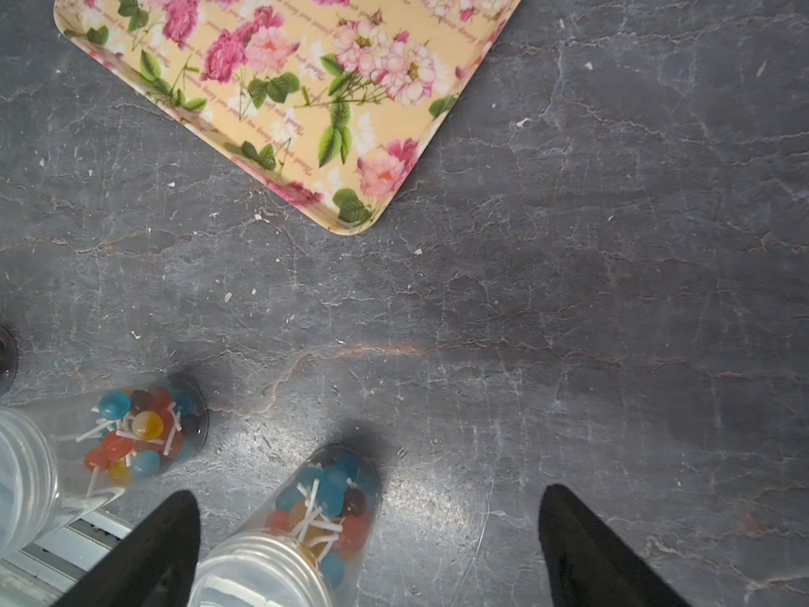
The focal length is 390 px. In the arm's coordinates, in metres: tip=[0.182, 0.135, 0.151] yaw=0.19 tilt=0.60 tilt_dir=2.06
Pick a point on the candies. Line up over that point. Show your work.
Candies: pixel (329, 505)
Spot straight below the gripper: (413, 417)
Offset right in the image ≈ -0.035 m
Offset up in the image ≈ -0.031 m
Image right, in the arm's axes = (cos(yaw), sin(yaw)) = (cos(0.19), sin(0.19)) = (0.982, 0.189)
Image up, in the arm's axes = (-sin(yaw), cos(yaw)) = (-0.189, 0.982)
Move = offset right × image right + offset up × image up = -0.035 × (0.982, 0.189) + (-0.031) × (-0.189, 0.982) = (-0.029, -0.037) m
Goal = tip + move = (0.182, 0.135) + (-0.029, -0.037) = (0.153, 0.098) m
Length of the move = √((-0.029)² + (-0.037)²) = 0.047 m
Lined up before moving (within 0.02 m)? 0.047 ≥ 0.02, so no
